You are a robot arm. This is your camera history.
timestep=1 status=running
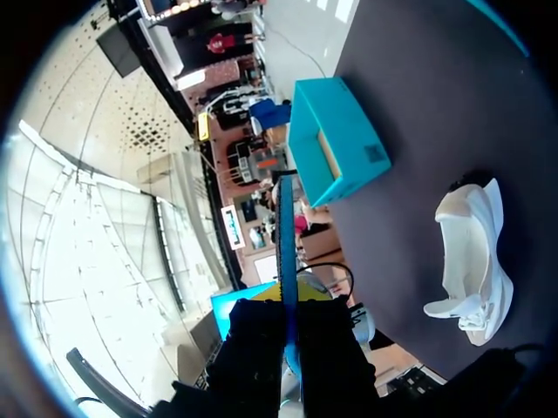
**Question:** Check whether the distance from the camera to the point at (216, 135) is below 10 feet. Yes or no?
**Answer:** No.

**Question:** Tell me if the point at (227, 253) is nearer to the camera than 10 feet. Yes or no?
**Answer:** No.

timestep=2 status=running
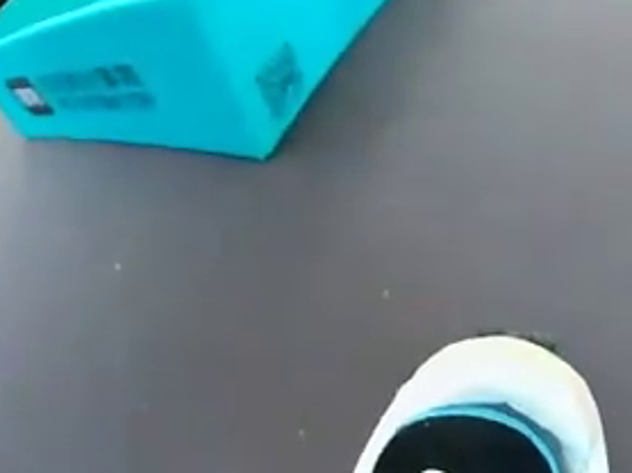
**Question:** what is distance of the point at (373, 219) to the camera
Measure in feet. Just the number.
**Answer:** 0.9

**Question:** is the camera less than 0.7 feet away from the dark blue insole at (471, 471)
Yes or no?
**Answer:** Yes.

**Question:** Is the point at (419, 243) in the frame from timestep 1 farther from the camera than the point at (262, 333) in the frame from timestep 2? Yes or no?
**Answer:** Yes.

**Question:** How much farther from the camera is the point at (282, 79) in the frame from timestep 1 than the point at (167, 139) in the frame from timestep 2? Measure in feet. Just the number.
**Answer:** 9.1

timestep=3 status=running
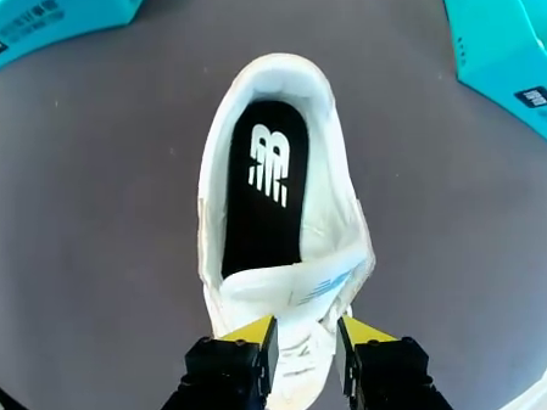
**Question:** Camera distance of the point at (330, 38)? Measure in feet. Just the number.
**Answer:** 0.8

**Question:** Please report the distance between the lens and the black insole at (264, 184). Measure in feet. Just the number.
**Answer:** 0.6

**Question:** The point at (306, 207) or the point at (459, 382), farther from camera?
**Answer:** point at (459, 382)

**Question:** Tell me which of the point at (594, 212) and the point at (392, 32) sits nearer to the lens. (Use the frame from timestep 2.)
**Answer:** point at (594, 212)

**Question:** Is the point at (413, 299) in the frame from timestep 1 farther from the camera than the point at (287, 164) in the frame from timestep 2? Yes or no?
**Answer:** Yes.

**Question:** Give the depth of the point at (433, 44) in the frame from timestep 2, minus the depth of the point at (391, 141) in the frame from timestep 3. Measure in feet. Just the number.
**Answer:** 0.4

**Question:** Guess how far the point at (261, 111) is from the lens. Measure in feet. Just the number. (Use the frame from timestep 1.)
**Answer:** 10.0

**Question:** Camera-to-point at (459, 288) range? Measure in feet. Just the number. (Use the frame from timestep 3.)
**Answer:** 0.8

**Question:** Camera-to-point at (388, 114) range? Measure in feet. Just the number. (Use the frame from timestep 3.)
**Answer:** 0.8

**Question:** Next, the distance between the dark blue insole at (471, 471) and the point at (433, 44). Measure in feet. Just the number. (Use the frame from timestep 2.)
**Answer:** 1.1

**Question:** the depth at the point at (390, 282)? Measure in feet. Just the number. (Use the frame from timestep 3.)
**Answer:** 0.8

